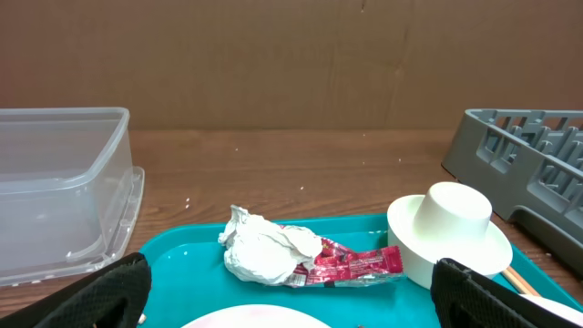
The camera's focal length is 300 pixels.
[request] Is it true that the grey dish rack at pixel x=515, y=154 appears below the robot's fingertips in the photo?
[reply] No.
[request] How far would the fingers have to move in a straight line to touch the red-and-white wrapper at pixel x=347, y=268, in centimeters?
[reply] 20.3cm.
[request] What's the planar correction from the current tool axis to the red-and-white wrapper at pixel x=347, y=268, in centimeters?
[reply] 5.3cm right, then 13.9cm down.
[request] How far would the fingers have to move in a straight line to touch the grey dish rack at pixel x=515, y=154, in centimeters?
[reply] 44.0cm.
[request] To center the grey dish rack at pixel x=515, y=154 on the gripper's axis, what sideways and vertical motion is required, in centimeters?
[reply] 30.8cm right, then 9.3cm down.
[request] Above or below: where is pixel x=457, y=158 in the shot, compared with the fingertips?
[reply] Above.
